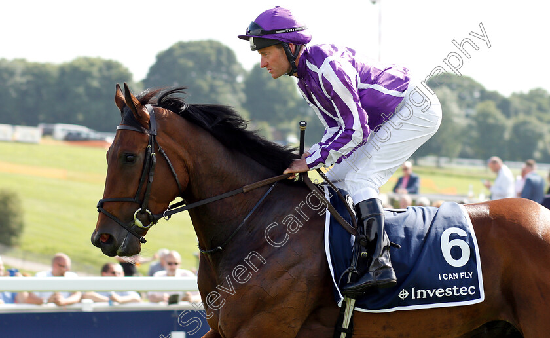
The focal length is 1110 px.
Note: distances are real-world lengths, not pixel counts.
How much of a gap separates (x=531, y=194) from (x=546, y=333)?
11759 mm

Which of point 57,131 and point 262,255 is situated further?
point 57,131

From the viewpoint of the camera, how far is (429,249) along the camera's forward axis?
5.88m

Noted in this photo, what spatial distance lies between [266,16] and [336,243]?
1.27 metres

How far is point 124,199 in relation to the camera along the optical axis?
5547 mm

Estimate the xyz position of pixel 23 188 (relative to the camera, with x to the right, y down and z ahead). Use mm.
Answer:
(-11335, 872, 50187)

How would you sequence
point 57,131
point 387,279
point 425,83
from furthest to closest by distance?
point 57,131, point 425,83, point 387,279

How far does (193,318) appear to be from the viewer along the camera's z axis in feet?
29.2

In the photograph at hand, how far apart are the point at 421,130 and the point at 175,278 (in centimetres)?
295

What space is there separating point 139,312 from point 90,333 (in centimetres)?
50

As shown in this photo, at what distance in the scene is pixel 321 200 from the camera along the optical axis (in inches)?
236

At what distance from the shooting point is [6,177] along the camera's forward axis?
53125mm

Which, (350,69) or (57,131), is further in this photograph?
(57,131)

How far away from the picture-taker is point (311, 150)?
6137 mm

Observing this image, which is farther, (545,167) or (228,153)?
(545,167)

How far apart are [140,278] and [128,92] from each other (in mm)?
3105

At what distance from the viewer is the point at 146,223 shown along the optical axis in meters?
5.61

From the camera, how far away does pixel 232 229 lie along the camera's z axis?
5930 millimetres

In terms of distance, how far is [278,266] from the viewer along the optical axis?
18.5 feet

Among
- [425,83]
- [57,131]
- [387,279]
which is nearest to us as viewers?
[387,279]

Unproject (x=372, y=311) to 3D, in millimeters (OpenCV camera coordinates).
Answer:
(503, 736, 5746)

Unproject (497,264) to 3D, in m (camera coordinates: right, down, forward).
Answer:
(1.18, 0.51, 5.88)

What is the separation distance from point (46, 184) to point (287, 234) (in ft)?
158
